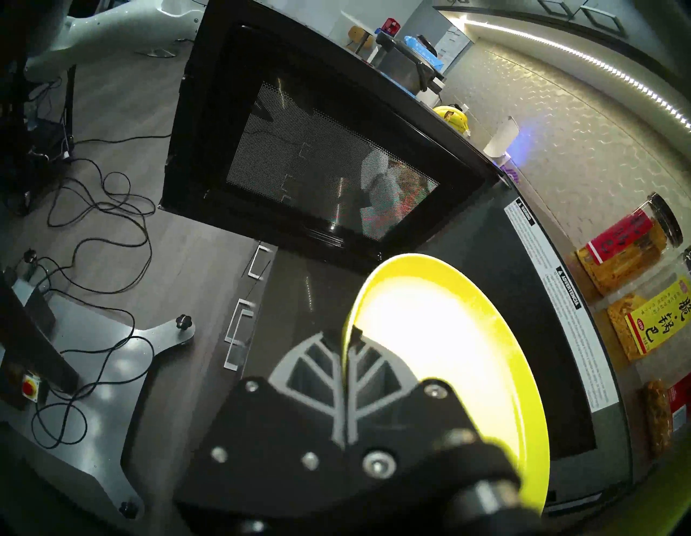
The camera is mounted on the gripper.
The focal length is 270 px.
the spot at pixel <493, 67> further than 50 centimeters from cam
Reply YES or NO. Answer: YES
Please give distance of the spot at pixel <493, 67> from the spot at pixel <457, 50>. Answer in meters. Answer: 0.622 meters
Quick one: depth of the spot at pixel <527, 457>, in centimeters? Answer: 14.9 centimeters
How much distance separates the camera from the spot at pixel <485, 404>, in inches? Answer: 6.8 inches
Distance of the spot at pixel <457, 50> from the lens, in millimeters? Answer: 1541 millimeters
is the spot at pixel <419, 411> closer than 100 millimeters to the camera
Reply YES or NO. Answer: YES
